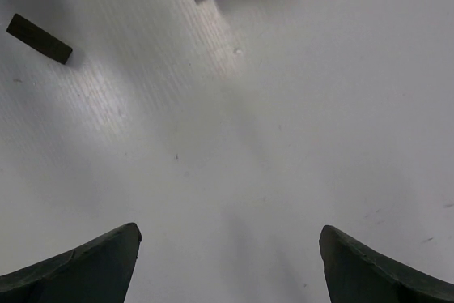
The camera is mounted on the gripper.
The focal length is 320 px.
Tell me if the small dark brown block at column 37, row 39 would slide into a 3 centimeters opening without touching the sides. Yes
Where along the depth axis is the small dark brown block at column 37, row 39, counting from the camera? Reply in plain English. About 21.9 centimeters from the camera.
